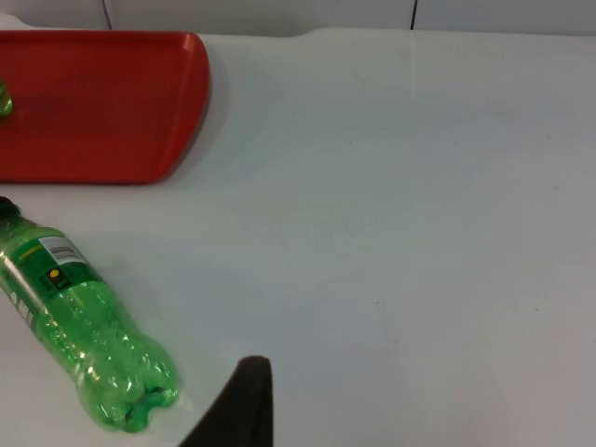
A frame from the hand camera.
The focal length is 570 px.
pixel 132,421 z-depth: 376 millimetres
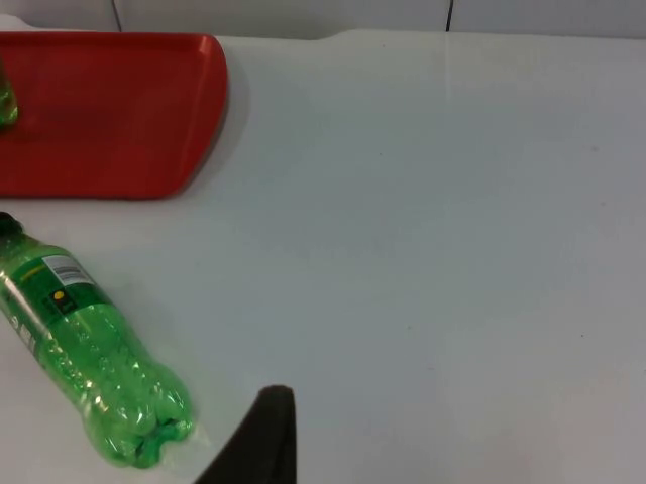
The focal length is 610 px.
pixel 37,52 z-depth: 692 millimetres
